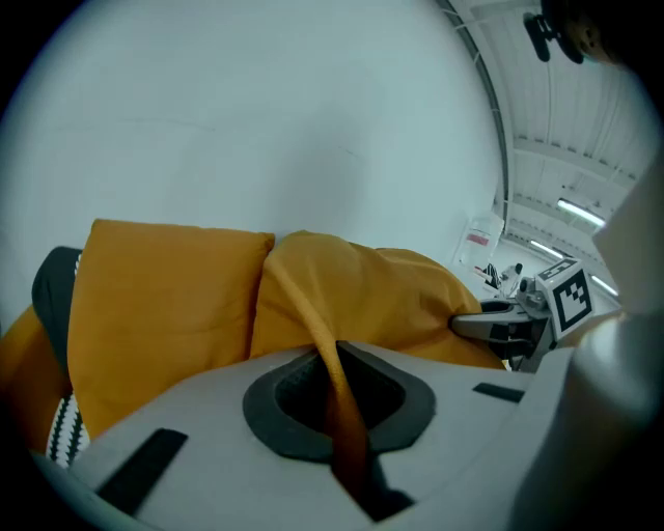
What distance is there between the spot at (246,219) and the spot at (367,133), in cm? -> 42.0 cm
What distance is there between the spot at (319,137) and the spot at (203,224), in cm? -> 33.8 cm
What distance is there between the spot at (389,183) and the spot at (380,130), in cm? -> 18.1 cm
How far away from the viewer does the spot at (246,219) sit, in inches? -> 12.7 in
